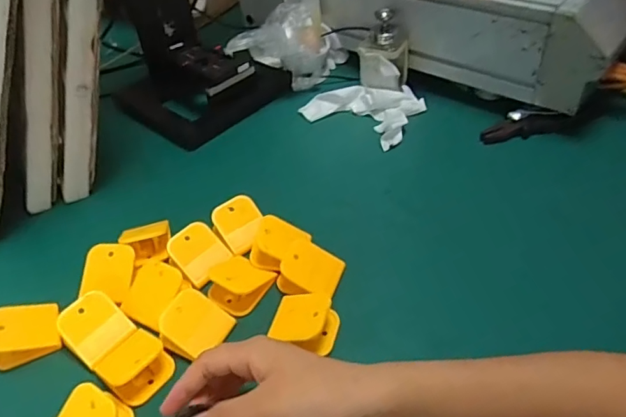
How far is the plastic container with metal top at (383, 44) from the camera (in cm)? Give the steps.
Edge pixels: (385, 7), (385, 89)
Real span ≈ 11.1 cm
Apparent span = 89 - 7 = 82 px
Focal length ≈ 500 px
Depth = focal length × real span / apparent span = 500 × 11.1 / 82 = 67.7 cm
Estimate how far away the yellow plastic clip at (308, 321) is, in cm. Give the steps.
Edge pixels: (277, 310), (338, 332)
Real span ≈ 5.6 cm
Apparent span = √((338 - 277)² + (332 - 310)²) = 65 px
Depth = focal length × real span / apparent span = 500 × 5.6 / 65 = 43.1 cm
